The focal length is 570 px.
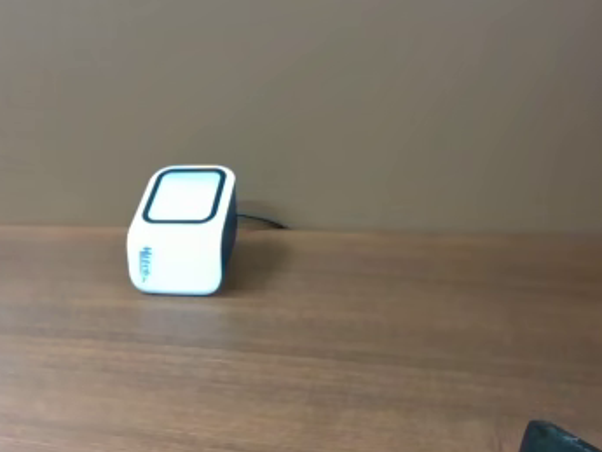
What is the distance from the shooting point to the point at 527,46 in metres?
0.547

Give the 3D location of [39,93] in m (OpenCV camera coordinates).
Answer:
(-0.295, -0.150, 0.614)

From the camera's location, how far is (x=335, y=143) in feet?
1.983

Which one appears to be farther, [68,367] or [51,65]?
[51,65]

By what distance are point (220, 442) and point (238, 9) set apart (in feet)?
1.334

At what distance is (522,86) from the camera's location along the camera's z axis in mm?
563

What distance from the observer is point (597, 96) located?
561 mm

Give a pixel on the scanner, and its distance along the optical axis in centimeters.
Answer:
(182, 231), 50.2 centimeters

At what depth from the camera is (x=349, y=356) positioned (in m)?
0.428

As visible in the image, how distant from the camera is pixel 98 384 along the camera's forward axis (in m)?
0.399

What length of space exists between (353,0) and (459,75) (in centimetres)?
12.5

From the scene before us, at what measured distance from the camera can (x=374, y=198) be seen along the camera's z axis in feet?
2.048

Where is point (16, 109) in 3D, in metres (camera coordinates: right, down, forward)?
(-0.328, -0.135, 0.624)

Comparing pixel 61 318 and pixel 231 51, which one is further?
pixel 231 51

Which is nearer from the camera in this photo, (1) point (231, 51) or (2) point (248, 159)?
(1) point (231, 51)

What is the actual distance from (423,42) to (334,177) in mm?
159

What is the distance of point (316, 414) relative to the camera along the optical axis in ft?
1.221

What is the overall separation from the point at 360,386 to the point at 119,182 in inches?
15.49
